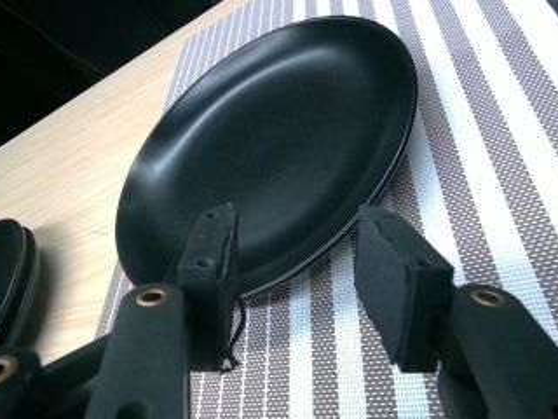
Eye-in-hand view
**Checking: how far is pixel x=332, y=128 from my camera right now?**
In this image, the depth of pixel x=332, y=128 is roughly 0.231 m.

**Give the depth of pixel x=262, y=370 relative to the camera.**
Measured from the camera, pixel x=262, y=370 is 0.177 m away.

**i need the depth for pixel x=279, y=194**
The estimated depth of pixel x=279, y=194 from the camera is 0.226 m.

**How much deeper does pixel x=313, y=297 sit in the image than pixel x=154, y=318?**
From the camera, pixel x=313, y=297 is more distant than pixel x=154, y=318 by 0.120 m.

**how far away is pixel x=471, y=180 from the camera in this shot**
The scene depth at pixel x=471, y=180 is 0.174 m.

